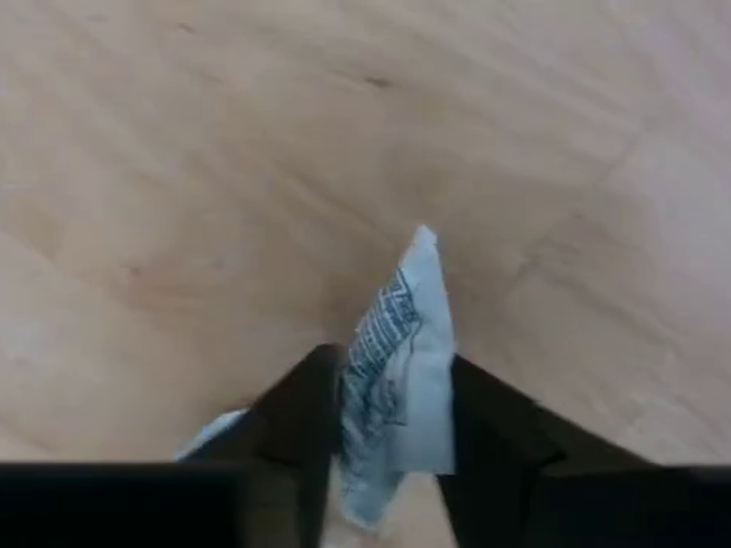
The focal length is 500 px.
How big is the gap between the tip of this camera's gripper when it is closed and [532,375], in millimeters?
34

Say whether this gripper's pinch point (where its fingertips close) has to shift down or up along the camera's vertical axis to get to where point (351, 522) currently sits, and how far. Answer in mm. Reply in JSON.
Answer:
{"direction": "down", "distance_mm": 43}

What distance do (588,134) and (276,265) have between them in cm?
6.6

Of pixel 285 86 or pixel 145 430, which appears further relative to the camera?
pixel 145 430

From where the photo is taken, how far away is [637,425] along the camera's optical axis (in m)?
0.114

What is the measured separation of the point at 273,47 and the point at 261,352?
0.205ft

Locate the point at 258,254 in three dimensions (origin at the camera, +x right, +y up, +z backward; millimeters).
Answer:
(-23, 4, -102)

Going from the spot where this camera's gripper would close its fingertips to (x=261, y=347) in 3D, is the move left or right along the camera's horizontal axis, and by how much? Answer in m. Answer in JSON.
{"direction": "left", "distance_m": 0.025}

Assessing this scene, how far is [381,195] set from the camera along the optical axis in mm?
99

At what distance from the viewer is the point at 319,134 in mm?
95

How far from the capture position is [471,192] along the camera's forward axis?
99mm

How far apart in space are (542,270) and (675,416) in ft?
0.153

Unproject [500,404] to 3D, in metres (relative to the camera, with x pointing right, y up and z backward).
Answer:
(0.020, -0.019, -0.075)

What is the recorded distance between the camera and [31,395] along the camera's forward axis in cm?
11.2

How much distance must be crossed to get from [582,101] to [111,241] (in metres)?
0.098

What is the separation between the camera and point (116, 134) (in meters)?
0.094

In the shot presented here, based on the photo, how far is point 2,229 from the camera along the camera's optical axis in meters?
0.100

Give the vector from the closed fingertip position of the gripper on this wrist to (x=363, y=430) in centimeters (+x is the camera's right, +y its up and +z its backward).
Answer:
(-0.3, -1.2, 1.2)

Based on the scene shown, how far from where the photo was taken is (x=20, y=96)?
0.303 ft

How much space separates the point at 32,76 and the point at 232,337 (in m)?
0.066

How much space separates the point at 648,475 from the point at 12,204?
0.118m

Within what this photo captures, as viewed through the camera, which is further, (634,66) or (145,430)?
(145,430)

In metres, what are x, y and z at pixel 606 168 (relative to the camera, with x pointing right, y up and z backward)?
(0.046, 0.020, -0.097)

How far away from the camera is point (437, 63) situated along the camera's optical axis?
3.60 inches
